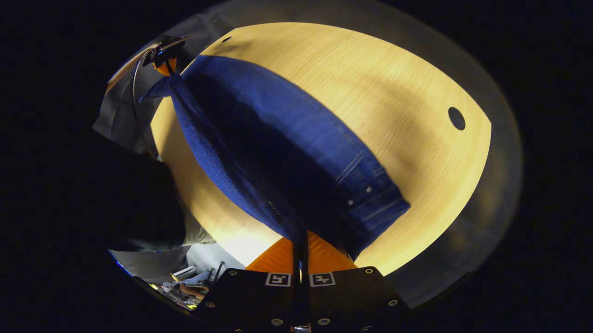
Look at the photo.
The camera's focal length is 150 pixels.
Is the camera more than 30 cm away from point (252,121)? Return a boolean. false
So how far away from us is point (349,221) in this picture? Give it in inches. 8.2 in
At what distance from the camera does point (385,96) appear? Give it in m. 0.172 m
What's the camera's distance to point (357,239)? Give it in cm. 20.4 cm
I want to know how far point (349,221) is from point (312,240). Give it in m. 0.114 m
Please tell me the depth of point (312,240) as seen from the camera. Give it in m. 0.118 m
